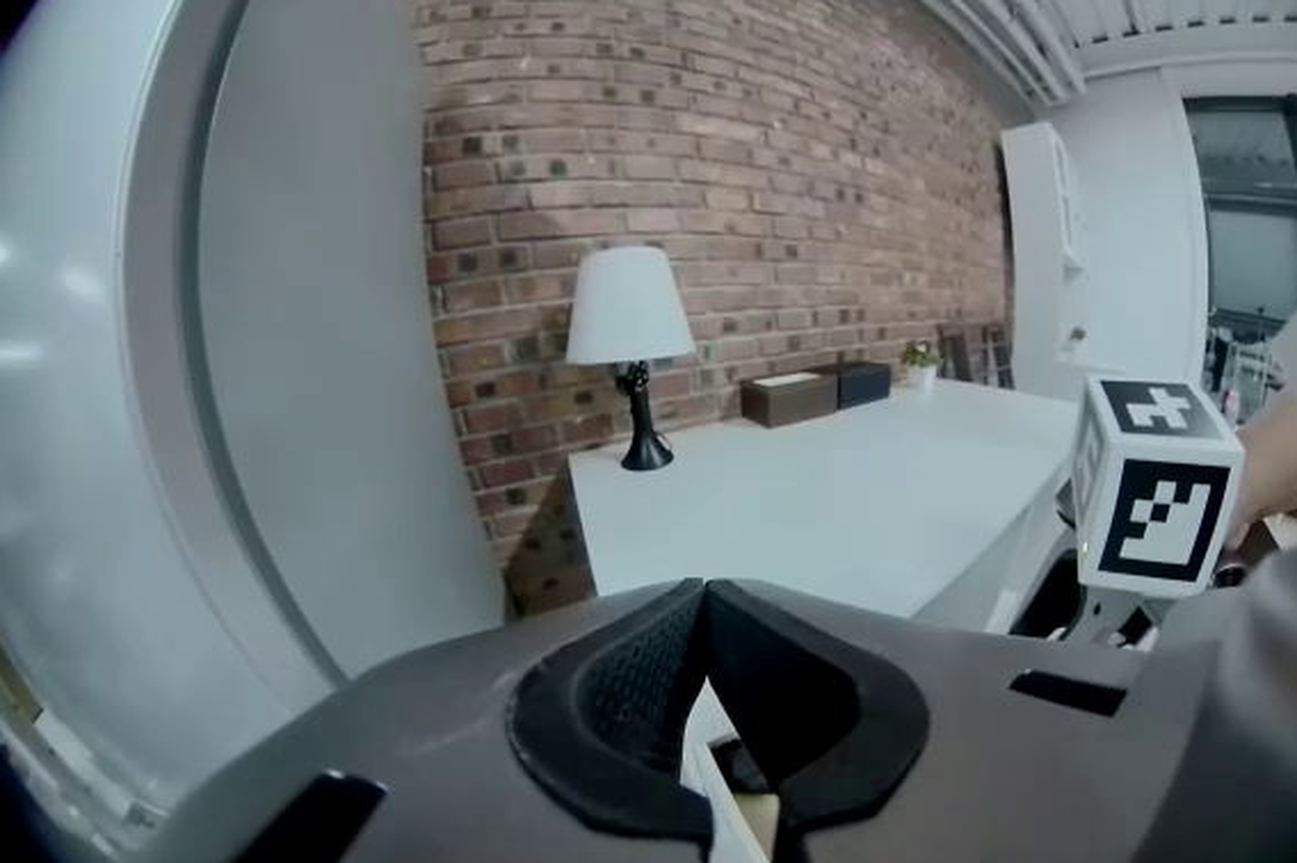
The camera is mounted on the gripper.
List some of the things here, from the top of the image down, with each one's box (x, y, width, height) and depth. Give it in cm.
1. white table lamp: [566, 247, 130, 223], 47.9 cm
2. small potted plant: [900, 340, 43, 53], 91.1 cm
3. black box: [815, 361, 78, 50], 82.3 cm
4. brown box: [742, 374, 96, 55], 71.7 cm

